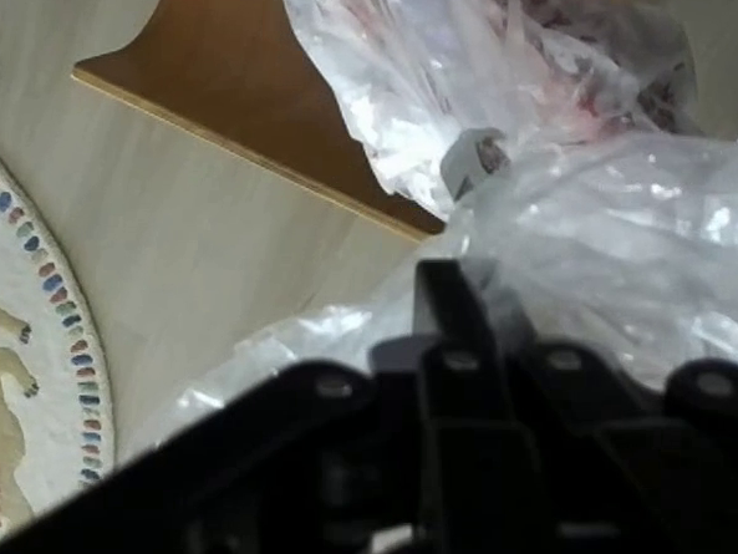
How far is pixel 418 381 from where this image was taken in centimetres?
12.7

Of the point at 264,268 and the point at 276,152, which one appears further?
the point at 264,268

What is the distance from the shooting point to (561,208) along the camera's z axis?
174 millimetres

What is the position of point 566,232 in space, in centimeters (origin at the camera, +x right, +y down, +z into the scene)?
(3.6, -0.8, 17.2)

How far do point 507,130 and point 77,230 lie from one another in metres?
1.36

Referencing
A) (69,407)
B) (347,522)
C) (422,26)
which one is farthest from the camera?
(69,407)

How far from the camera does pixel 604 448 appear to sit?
105 millimetres

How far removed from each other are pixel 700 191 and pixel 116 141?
51.82 inches

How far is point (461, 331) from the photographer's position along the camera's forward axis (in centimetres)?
14.0

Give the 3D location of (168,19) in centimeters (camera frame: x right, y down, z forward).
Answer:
(-16.9, -21.8, 74.8)

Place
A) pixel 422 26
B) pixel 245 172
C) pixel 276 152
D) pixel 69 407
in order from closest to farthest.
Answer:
1. pixel 422 26
2. pixel 276 152
3. pixel 245 172
4. pixel 69 407

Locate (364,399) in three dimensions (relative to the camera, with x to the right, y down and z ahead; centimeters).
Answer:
(-0.1, 1.6, 12.1)

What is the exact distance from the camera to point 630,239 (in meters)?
0.17

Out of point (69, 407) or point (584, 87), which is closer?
point (584, 87)

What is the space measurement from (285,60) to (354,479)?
66.0 cm

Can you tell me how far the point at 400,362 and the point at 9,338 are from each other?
1543 millimetres

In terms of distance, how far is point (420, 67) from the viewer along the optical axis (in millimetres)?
196

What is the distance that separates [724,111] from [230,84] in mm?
806

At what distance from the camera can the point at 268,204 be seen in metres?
1.35

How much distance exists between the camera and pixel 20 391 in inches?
61.79

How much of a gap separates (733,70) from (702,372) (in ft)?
4.09

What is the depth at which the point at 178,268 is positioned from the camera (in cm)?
141.8
